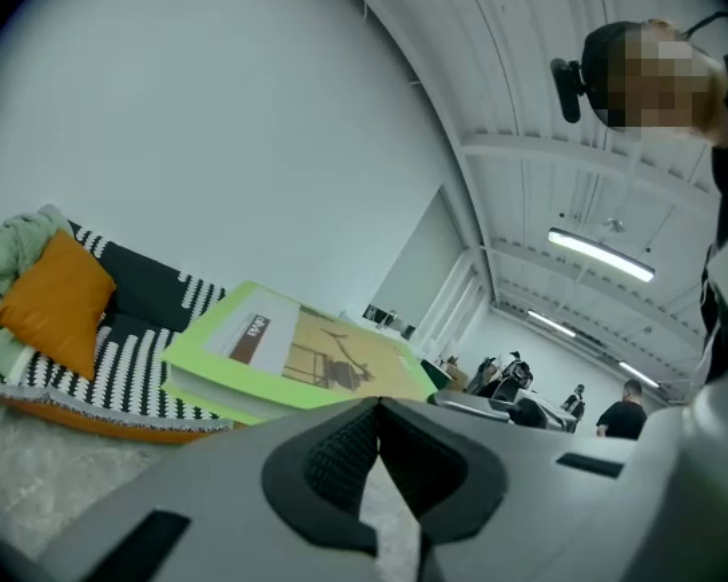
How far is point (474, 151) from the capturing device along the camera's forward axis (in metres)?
1.455

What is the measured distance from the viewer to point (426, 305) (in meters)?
2.868

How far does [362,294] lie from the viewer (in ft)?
5.713

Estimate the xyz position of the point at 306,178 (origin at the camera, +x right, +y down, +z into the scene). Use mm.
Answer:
(-348, -674, 1111)

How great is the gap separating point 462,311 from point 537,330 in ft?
6.922

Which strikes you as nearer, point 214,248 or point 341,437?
point 341,437

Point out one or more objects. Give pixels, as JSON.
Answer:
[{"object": "book", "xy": [291, 354]}]

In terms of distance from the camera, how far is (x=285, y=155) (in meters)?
0.985

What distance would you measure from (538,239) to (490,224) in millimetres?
695

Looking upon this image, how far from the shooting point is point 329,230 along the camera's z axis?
1333 millimetres

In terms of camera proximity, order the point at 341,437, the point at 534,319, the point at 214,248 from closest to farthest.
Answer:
the point at 341,437
the point at 214,248
the point at 534,319

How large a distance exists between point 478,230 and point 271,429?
10.475ft

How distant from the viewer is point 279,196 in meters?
1.064

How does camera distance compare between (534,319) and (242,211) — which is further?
(534,319)

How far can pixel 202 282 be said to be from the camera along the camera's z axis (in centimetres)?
93.8

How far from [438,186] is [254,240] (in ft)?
5.653

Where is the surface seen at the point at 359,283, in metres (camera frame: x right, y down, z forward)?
(-0.034, -0.062, 1.678)

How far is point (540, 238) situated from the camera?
200.6cm
